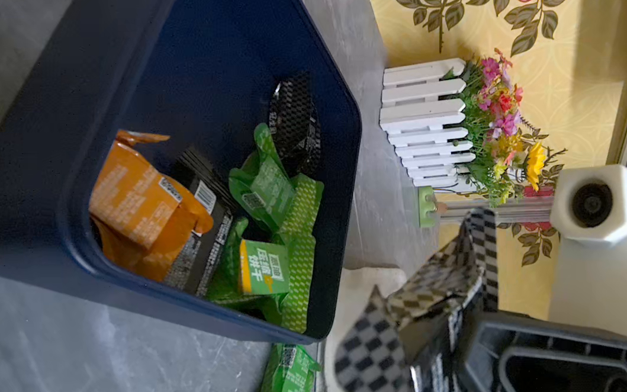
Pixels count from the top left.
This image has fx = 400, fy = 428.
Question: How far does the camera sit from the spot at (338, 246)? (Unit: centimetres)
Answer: ~30.7 cm

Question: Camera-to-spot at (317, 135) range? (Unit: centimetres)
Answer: ~34.7 cm

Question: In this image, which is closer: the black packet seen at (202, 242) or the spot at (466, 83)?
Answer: the black packet seen at (202, 242)

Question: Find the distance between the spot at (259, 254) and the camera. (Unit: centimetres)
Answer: ~27.0 cm

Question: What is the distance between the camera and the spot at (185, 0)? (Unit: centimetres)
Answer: ~26.3 cm

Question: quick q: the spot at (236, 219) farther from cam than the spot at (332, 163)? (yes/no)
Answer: no

